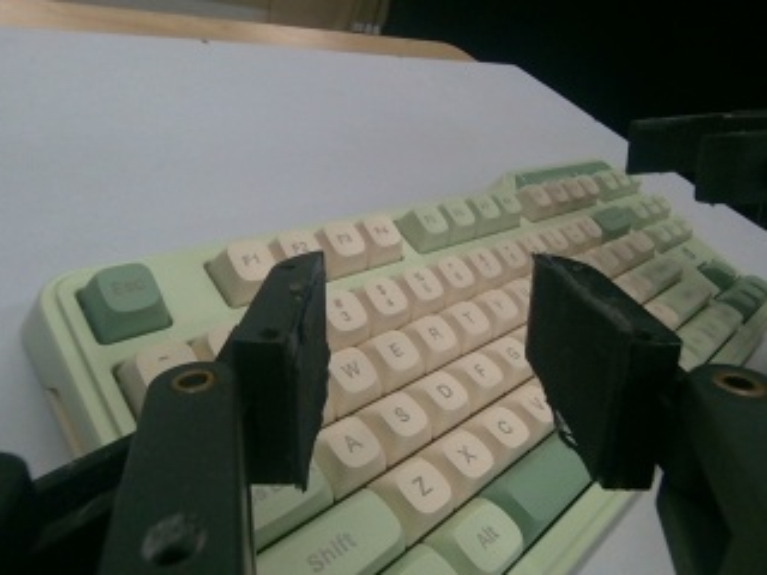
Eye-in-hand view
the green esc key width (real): 1.9 cm
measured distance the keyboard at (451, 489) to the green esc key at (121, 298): 10.0 cm
